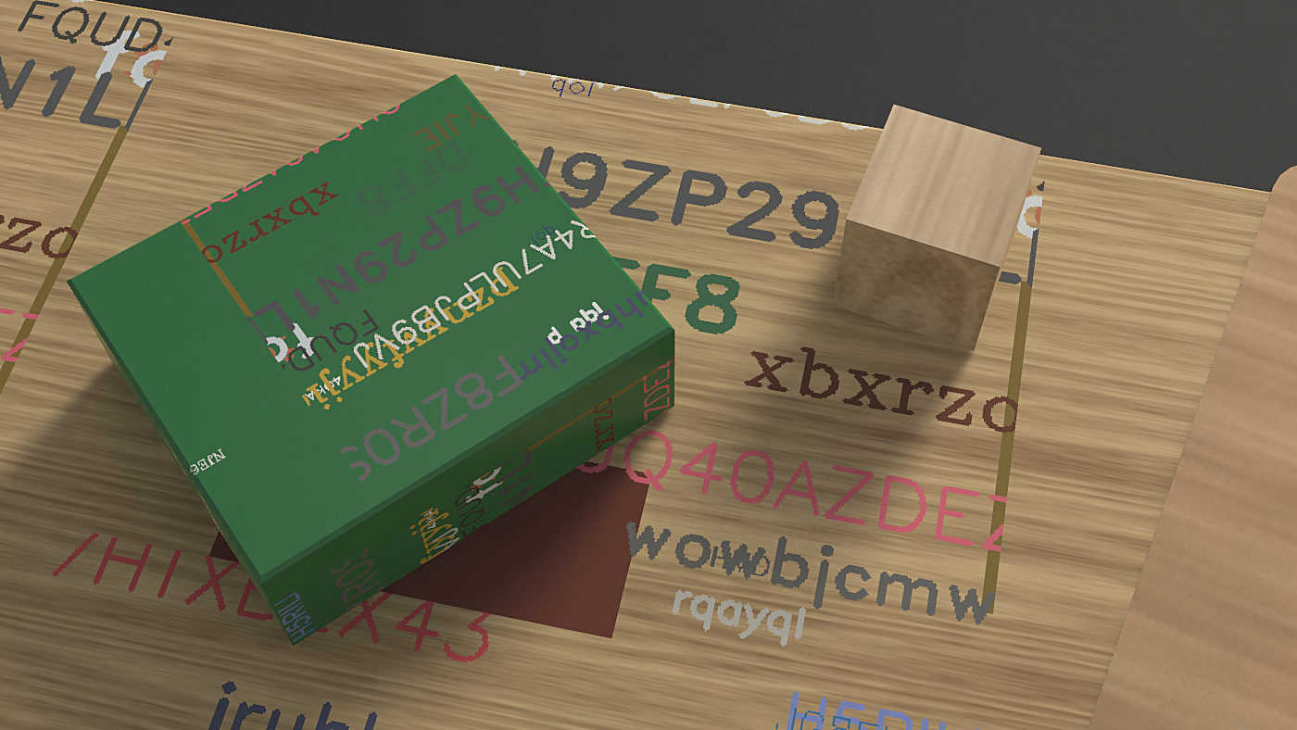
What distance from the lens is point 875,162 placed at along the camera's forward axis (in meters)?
0.301

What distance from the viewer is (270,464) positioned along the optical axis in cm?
27.0

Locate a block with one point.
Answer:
[933,226]

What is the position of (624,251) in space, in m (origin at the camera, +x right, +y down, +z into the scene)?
(-0.005, -0.023, 0.326)

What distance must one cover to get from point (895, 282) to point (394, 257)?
0.092 meters

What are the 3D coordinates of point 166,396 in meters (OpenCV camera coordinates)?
(-0.082, 0.005, 0.277)

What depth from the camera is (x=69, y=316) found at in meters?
0.319

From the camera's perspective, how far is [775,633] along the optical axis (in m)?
0.284

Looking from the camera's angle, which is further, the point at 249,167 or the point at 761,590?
the point at 249,167

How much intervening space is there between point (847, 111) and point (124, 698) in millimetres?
1238

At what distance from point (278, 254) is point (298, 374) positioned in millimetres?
26

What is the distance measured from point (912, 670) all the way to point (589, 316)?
0.271 ft

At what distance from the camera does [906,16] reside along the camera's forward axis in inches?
59.53

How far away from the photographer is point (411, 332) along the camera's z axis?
283mm

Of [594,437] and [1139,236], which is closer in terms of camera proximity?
[594,437]

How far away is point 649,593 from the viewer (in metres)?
0.288

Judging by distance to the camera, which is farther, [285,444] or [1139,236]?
[1139,236]

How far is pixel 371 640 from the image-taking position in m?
0.284
